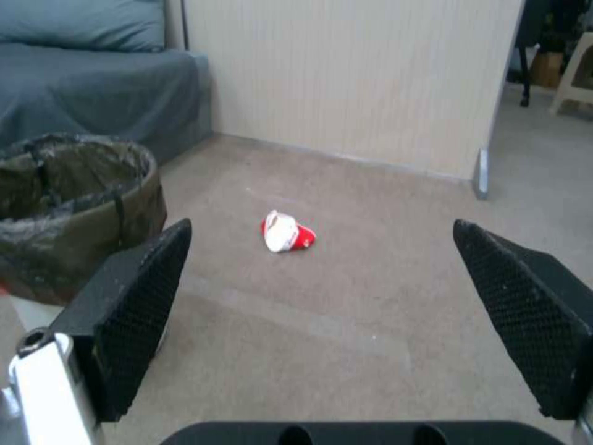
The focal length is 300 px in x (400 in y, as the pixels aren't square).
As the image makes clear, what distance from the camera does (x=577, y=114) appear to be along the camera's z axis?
2420mm

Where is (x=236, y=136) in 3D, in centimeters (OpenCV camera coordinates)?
(-31.5, -33.5, 156.0)

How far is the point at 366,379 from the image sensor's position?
0.57m

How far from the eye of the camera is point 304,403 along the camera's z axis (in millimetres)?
524

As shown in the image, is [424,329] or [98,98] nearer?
[424,329]

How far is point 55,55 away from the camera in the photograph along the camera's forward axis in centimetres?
105.8

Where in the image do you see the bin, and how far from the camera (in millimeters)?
(68, 209), 379 millimeters

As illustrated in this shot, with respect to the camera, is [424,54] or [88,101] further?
[424,54]

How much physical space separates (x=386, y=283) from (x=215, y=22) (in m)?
1.17

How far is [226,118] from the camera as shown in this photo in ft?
5.06

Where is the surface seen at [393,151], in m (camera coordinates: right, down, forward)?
(0.422, -0.239, 1.338)

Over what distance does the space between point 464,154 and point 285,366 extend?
1.07 meters

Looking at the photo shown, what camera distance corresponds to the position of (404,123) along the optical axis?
4.205 ft

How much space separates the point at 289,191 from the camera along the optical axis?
3.705 ft

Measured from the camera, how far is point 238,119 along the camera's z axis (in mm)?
1523

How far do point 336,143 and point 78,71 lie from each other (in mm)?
982

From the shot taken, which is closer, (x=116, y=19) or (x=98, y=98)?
(x=98, y=98)

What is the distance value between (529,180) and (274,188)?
3.657ft
